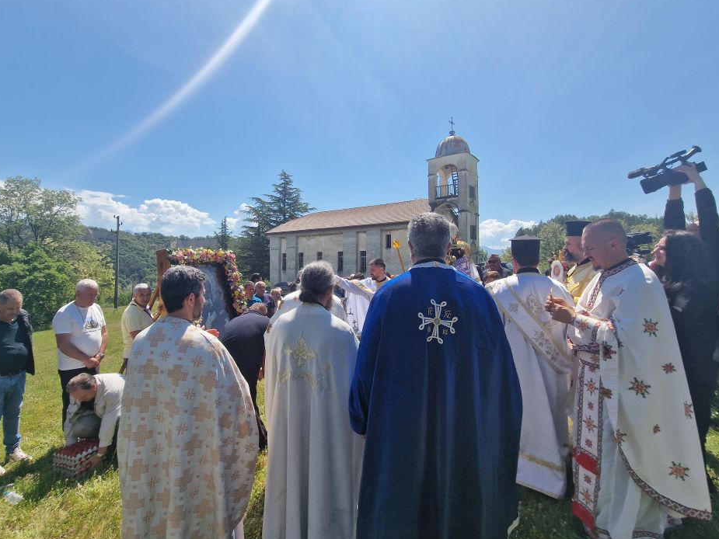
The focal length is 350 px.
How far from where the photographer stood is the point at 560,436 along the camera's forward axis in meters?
3.58

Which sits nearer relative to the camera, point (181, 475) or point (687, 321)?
point (181, 475)

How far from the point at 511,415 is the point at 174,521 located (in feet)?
7.49

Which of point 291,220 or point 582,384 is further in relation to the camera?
point 291,220

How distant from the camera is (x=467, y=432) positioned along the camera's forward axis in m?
2.15

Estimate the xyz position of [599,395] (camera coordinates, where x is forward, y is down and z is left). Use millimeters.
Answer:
(2893, 1020, -1940)

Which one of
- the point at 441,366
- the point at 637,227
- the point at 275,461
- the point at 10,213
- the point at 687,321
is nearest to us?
the point at 441,366

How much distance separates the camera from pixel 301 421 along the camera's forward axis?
2.64m

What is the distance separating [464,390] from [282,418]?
4.61ft

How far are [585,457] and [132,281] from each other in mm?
90872

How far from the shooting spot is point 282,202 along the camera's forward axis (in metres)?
46.7

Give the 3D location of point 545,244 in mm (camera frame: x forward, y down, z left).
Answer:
(51378, -3710, -26991)

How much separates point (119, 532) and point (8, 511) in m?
1.32

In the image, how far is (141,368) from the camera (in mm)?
2285

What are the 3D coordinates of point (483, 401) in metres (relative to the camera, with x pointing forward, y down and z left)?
(2.23, 0.83, -0.78)

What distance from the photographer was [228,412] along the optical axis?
241 cm

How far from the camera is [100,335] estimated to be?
5004 mm

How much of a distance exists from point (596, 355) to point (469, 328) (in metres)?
1.54

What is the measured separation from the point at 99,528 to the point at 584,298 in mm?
4921

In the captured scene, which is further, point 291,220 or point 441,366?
point 291,220

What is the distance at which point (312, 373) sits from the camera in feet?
8.53

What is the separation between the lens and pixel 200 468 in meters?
2.38

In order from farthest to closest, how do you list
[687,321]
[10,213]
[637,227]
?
[637,227], [10,213], [687,321]
